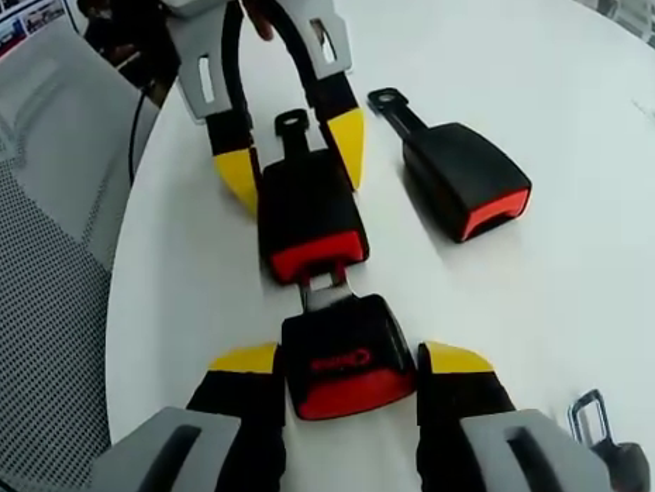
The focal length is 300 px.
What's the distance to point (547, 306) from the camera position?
0.123 metres
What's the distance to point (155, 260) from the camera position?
0.180 metres
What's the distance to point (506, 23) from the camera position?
0.333 metres
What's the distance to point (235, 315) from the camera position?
0.152 metres
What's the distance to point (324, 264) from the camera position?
0.140 metres
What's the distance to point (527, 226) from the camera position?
0.148 metres
